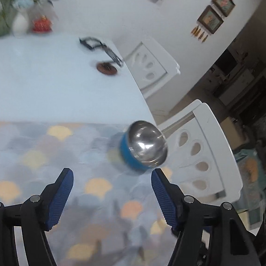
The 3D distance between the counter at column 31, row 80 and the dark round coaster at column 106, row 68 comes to 0.31 m.
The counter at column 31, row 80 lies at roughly 0.34 m from the camera.
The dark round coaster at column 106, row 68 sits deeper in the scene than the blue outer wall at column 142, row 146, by 0.17 m.
